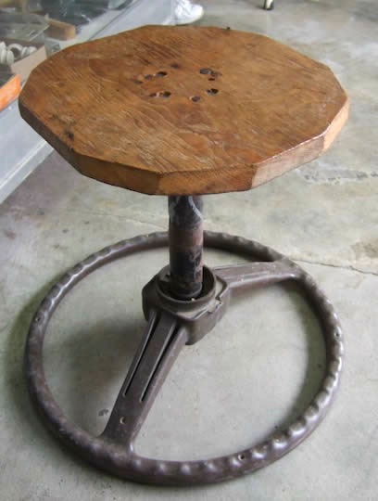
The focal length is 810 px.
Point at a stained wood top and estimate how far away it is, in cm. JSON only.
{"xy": [183, 109], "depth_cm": 93.9}
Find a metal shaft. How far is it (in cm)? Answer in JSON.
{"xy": [185, 246], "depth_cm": 109.0}
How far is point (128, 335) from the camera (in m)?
1.255
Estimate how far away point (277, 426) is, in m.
1.127
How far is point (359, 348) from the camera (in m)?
1.233
